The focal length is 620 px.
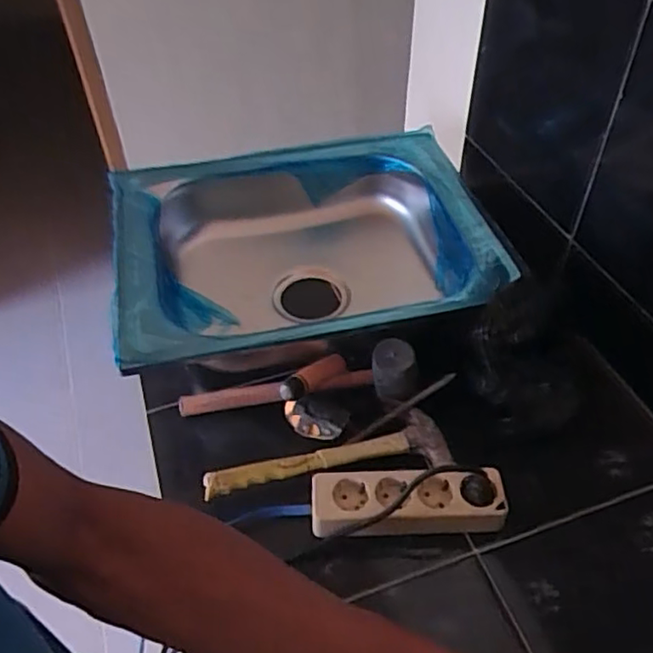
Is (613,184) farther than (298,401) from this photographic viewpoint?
Yes

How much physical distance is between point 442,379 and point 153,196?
520mm

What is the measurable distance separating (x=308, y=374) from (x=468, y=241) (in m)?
0.296

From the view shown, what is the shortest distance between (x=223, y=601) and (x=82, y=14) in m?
1.911

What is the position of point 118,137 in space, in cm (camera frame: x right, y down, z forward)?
(-70.5, -64.1, 210.7)

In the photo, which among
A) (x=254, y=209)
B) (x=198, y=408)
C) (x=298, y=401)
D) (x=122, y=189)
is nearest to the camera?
(x=298, y=401)

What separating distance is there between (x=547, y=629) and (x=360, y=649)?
1.001 feet

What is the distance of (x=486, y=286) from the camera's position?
75.6 centimetres

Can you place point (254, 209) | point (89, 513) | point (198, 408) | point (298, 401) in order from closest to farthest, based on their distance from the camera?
point (89, 513), point (298, 401), point (198, 408), point (254, 209)

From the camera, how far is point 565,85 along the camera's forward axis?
3.091 ft

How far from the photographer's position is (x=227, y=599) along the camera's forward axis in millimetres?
368

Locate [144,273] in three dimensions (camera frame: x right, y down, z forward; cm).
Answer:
(-23.5, -6.9, 80.2)

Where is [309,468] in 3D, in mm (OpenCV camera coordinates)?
(-19, 160, 702)

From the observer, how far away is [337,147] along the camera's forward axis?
101.4 cm

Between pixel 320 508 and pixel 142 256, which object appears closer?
pixel 320 508

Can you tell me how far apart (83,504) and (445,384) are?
1.636ft

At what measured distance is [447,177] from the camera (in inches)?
37.59

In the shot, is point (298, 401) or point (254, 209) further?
point (254, 209)

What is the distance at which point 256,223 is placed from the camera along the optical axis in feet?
3.306

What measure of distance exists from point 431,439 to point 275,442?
0.645 feet

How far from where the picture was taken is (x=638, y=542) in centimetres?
65.0

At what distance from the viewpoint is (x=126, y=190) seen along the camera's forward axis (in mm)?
920

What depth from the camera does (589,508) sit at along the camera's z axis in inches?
26.90
